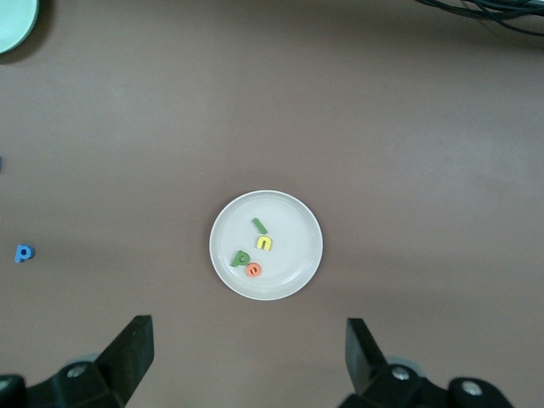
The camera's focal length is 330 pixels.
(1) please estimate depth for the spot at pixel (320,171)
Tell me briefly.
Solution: Around 59.0 cm.
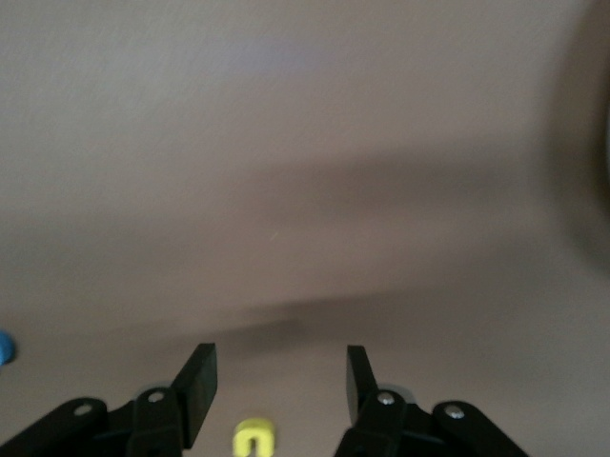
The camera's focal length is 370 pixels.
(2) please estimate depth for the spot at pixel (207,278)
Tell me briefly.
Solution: Around 20.1 cm.
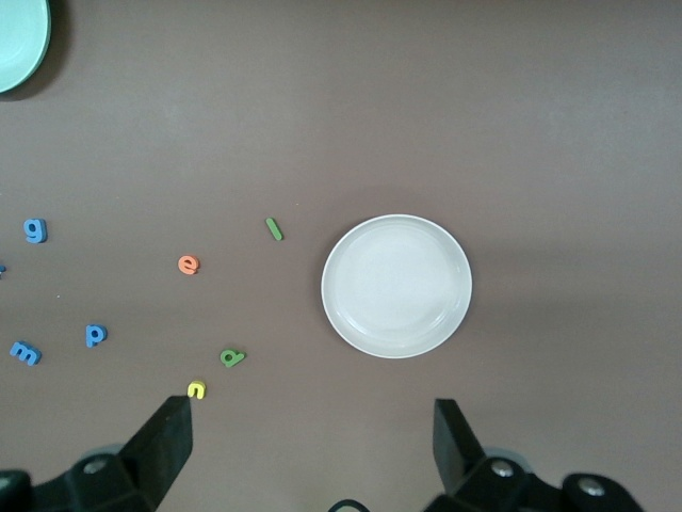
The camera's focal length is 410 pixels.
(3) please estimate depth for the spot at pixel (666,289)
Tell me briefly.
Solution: Around 55.9 cm.
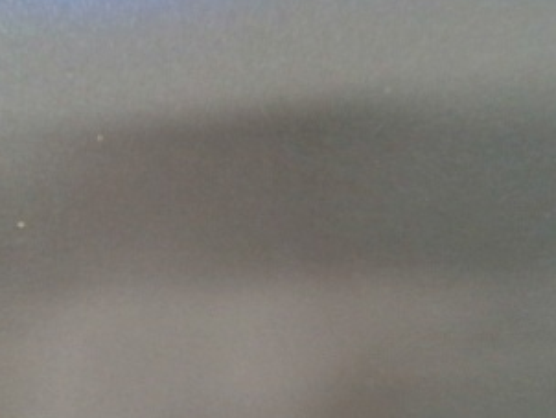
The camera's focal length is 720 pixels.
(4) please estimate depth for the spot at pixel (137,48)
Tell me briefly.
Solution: Around 12.0 cm.
